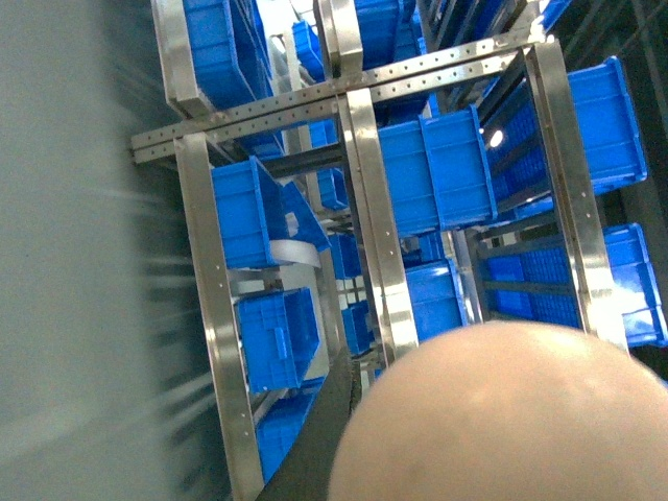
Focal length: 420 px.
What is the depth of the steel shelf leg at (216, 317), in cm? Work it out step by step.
Physical size ≈ 9.5 cm
Edge pixels: (202, 320), (234, 315)
Size in the image = sqrt((234 - 202)^2 + (320 - 315)^2) = 32 px
Distance = focal length * physical size / size in the image = 420 * 9.5 / 32 = 124.7 cm
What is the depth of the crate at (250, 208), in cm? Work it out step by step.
Physical size ≈ 33.7 cm
Edge pixels: (242, 161), (260, 267)
Size in the image = sqrt((260 - 242)^2 + (267 - 161)^2) = 108 px
Distance = focal length * physical size / size in the image = 420 * 33.7 / 108 = 131.1 cm
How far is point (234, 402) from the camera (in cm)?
128.6
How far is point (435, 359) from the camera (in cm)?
7.5
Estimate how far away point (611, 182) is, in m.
1.221
